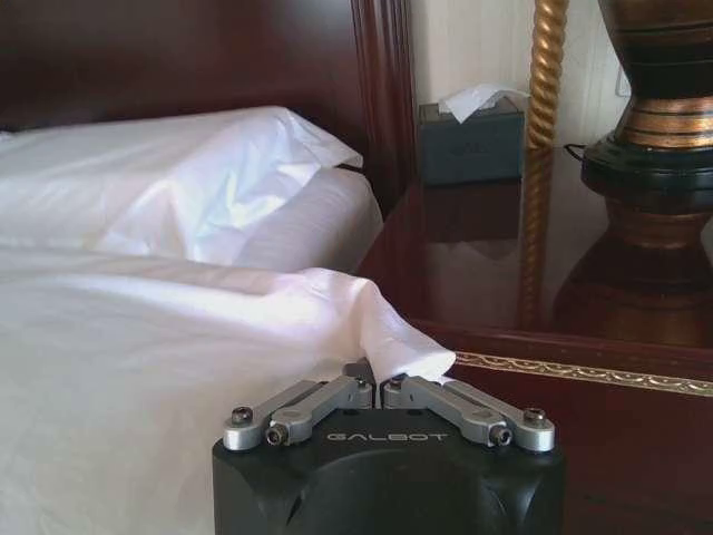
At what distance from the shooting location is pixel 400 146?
86.0 centimetres

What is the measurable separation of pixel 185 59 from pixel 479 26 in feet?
1.837

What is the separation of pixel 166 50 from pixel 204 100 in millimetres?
111

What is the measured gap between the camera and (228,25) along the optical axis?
31.29 inches

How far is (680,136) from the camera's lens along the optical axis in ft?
1.666

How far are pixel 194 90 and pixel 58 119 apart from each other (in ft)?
1.208

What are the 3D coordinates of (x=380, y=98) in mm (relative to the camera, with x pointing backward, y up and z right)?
(-809, 319, 52)

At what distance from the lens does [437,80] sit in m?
0.841

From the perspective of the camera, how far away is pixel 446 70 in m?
0.827

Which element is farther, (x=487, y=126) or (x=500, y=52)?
(x=500, y=52)

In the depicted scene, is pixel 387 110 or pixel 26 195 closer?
pixel 26 195

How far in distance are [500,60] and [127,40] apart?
72.1cm

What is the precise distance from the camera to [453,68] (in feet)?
2.694

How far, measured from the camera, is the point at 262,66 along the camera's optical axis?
82.6cm

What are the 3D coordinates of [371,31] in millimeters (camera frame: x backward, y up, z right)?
(-745, 410, 33)

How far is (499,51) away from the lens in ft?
2.586

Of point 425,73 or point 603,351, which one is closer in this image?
point 603,351
